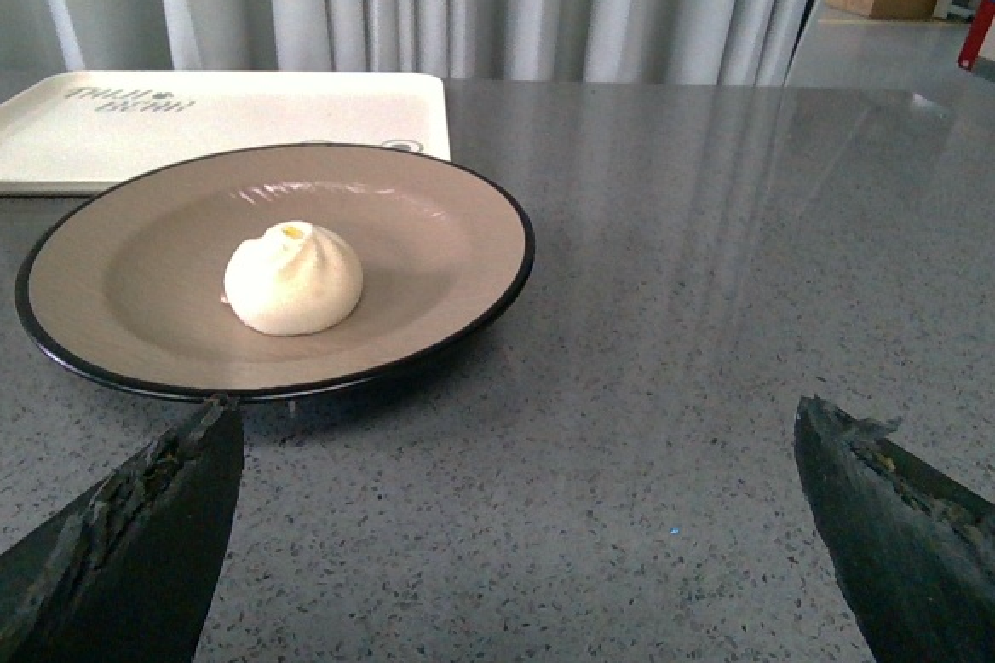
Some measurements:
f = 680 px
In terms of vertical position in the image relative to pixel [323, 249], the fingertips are further down.
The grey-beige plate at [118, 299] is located 241 mm from the end effector's fingertips.
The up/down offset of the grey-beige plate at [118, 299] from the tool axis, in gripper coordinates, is 88 mm down.
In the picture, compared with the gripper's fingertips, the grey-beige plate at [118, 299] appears higher.
